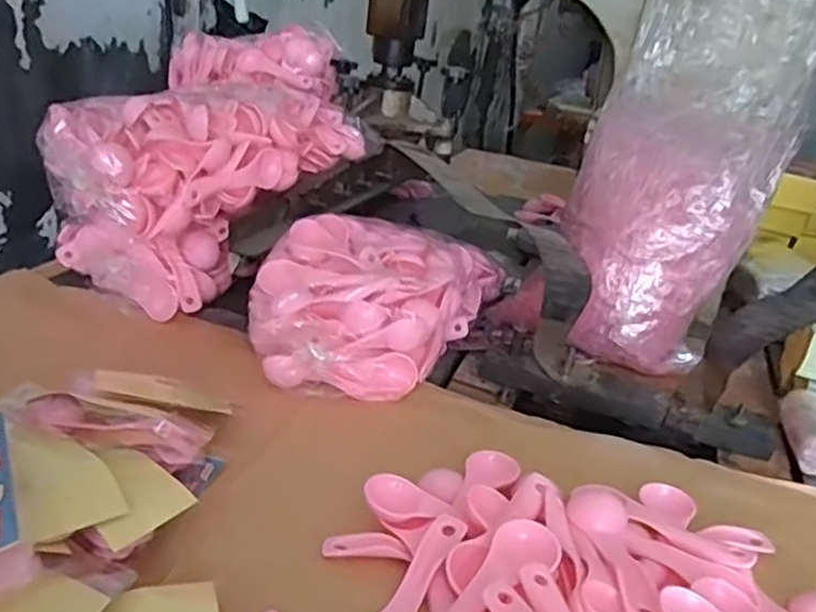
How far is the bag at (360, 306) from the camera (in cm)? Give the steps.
Endpoints: (248, 294), (499, 294)
Physical size ~ 22.9 cm
Apparent size = 499 - 248 = 251 px
Focal length ~ 710 px
Depth = focal length * physical size / apparent size = 710 * 22.9 / 251 = 64.8 cm
